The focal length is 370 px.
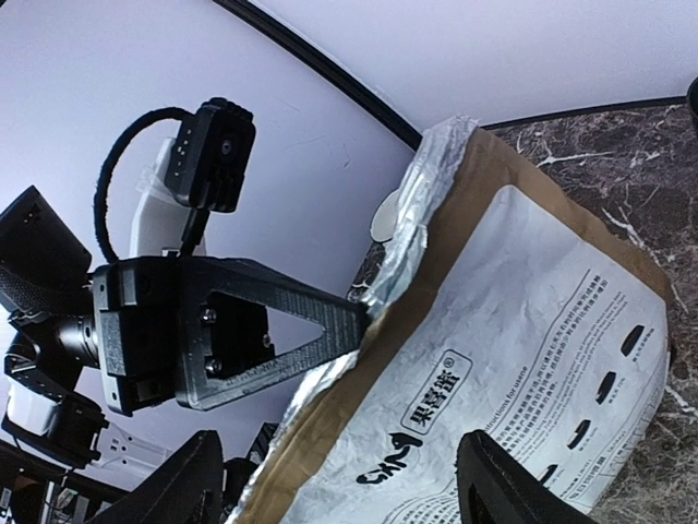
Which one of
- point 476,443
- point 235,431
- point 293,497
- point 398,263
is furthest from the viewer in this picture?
point 235,431

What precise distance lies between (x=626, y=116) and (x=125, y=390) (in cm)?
59.3

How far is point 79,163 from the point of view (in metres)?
0.53

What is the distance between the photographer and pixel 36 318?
16.9 centimetres

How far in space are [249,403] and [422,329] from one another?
2.274ft

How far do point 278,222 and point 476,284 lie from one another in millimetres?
594

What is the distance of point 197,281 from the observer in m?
0.14

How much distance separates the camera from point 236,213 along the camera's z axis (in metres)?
0.67

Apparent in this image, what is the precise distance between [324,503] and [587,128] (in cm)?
55.0

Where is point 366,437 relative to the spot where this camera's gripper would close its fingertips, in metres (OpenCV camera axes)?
(0.011, 0.020, 0.050)

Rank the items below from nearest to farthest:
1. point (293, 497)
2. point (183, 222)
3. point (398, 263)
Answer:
point (398, 263), point (293, 497), point (183, 222)

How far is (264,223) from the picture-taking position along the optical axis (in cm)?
70.0

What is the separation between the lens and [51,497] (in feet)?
1.88

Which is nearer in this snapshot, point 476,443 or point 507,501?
point 507,501

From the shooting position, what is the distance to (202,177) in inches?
6.31

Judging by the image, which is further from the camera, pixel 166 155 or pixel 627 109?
pixel 627 109

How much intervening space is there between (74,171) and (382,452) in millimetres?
659

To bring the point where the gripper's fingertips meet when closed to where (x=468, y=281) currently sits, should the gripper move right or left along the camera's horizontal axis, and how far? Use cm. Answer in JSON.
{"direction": "right", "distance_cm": 5.4}

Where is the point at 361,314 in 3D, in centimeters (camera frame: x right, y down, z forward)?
(0.8, 1.9, 13.6)

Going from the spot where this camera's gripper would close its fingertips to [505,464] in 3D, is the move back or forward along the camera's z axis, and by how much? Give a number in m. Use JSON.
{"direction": "back", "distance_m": 0.023}

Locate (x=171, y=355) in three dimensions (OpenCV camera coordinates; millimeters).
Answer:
(-72, 40, 147)

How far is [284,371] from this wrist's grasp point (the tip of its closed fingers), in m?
0.05

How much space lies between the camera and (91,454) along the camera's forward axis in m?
0.35

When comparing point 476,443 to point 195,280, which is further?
point 195,280

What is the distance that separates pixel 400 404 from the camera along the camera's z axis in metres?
0.14

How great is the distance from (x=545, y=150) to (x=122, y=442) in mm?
728

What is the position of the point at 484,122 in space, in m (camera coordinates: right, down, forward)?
(0.282, -0.270, 0.653)
